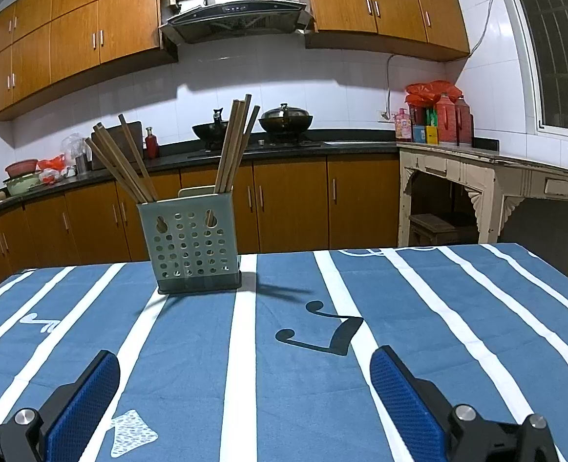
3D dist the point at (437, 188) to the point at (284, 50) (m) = 1.334
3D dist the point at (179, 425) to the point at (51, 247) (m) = 1.929
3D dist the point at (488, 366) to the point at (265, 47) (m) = 2.137
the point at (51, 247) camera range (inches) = 59.8
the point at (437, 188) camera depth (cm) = 155.3
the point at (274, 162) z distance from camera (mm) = 1502
